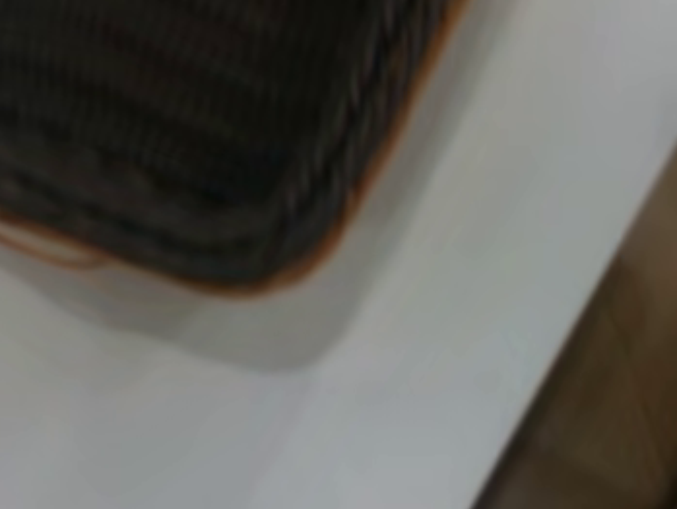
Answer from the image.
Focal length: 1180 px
Order point (x=656, y=212) and point (x=22, y=121) by distance to the camera: which is closest?
Looks like point (x=22, y=121).

What's the straight distance from point (x=637, y=148) over to point (x=218, y=94)?
Looks like 165 mm.

What's the camera's distance to point (x=218, y=94)?
About 430 mm.

Let me know the depth of point (x=284, y=385).
Depth: 453 mm.

Measure point (x=503, y=255) to point (x=22, y=121), straight line.
About 185 mm, straight-line.

